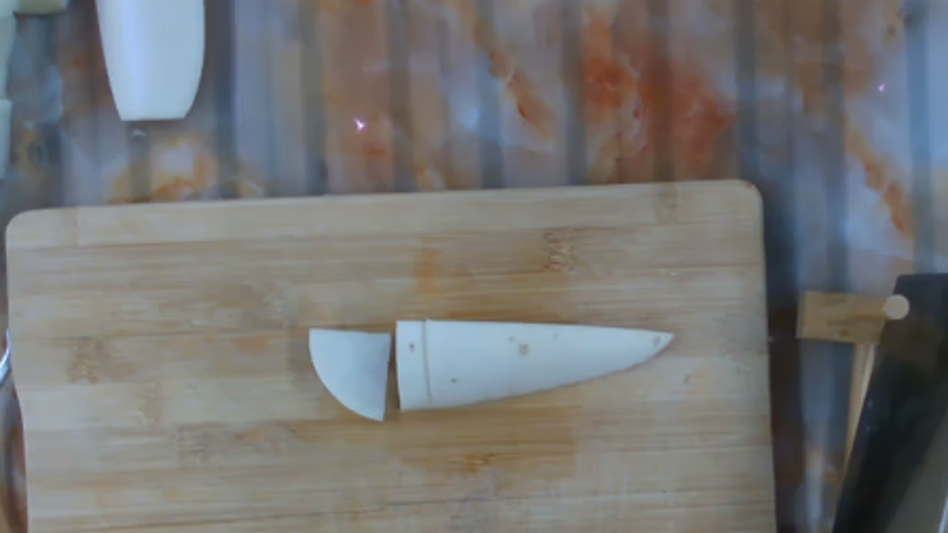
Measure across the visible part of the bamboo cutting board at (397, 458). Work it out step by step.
Physical span ≈ 32.9 cm
Endpoints: (29, 476), (767, 440)
Span in the image = √((767 − 29)² + (476 − 440)²) = 739 px
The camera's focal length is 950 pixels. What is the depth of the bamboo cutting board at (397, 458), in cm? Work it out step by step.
Depth = focal length × physical span ÷ span in the image = 950 × 32.9 ÷ 739 = 42.3 cm
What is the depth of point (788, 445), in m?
0.45
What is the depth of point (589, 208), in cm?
42.9
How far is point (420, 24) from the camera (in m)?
0.44
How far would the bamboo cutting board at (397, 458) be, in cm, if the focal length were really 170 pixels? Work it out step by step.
Depth = focal length × physical span ÷ span in the image = 170 × 32.9 ÷ 739 = 7.6 cm
